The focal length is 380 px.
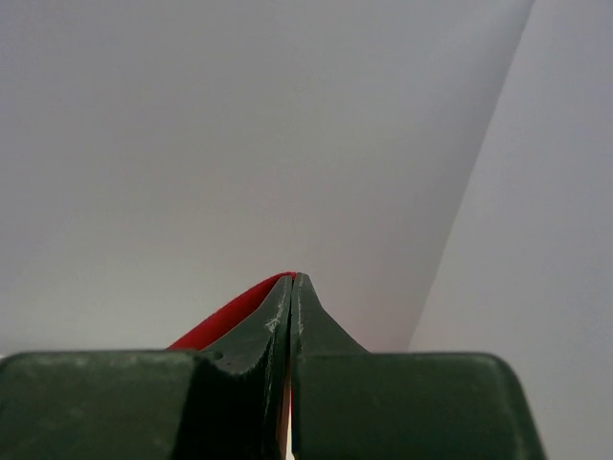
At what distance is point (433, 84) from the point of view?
2.098ft

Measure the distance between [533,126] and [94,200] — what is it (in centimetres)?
75.8

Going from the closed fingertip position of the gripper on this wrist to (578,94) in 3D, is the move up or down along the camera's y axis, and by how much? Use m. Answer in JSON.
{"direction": "up", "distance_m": 0.194}

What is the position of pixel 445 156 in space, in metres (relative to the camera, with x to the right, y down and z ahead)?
(0.256, -0.142, 0.702)

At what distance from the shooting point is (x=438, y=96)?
64.9 centimetres

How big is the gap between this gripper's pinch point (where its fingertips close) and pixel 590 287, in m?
0.44

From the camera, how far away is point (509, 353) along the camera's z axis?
56.7cm

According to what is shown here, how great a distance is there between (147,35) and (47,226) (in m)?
0.42

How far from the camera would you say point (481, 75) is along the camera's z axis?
2.082 ft

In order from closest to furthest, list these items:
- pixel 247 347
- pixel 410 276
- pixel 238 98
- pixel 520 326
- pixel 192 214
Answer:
1. pixel 247 347
2. pixel 520 326
3. pixel 238 98
4. pixel 192 214
5. pixel 410 276

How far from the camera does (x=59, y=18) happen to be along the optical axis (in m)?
0.57

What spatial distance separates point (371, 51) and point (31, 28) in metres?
0.53

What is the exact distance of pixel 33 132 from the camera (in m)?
0.65

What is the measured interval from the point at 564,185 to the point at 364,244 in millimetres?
382

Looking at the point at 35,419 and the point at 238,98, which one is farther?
the point at 238,98

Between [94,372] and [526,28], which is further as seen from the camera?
[526,28]

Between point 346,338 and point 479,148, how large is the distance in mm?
708

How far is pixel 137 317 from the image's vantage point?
33.34 inches

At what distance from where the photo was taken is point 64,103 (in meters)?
0.62

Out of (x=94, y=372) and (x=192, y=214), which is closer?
(x=94, y=372)

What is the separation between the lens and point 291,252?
78.8cm

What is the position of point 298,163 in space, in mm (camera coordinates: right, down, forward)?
(-18, -127, 695)

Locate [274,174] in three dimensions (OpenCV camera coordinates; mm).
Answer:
(-63, -107, 705)

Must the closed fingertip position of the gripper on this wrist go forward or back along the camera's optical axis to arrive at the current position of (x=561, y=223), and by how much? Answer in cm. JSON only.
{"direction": "forward", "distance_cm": 33.4}

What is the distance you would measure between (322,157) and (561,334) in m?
0.45

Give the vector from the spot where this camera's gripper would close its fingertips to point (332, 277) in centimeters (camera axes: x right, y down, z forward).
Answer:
(5.8, 7.7, 67.5)

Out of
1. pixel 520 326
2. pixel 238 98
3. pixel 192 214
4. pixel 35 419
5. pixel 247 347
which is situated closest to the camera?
pixel 35 419
